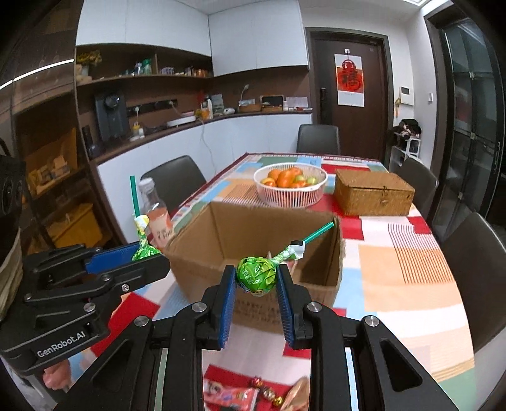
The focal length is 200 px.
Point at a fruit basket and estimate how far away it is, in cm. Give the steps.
Location: (301, 197)
Edges: (255, 183), (324, 186)
Size in the image = √((324 − 255)² + (186 − 183)²) = 69 px
Actual size ≈ 21.3 cm
Distance = focal length × actual size ÷ size in the image = 200 × 21.3 ÷ 69 = 61.7 cm
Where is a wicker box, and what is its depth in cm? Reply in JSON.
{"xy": [360, 193], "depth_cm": 49.0}
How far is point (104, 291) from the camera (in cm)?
7.1
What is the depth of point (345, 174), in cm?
57.4
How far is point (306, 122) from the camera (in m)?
1.720
